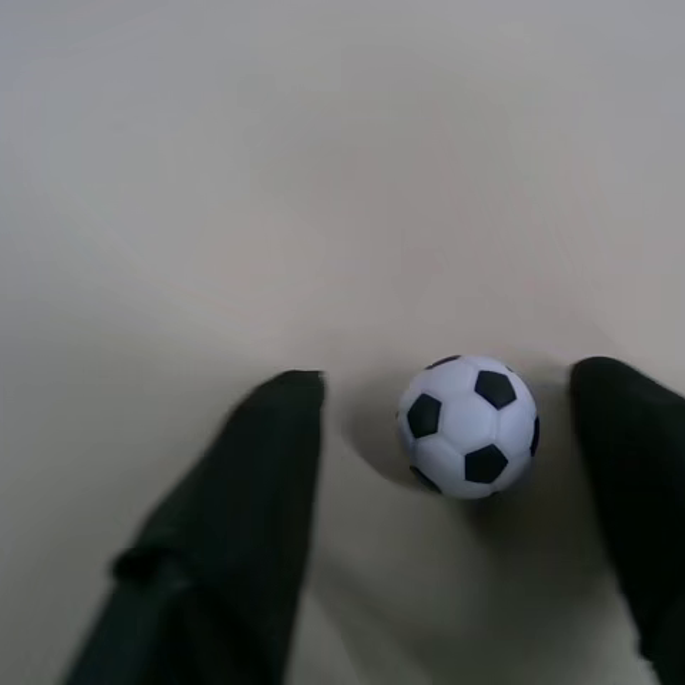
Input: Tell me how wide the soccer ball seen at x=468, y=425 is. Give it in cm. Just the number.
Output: 2.1
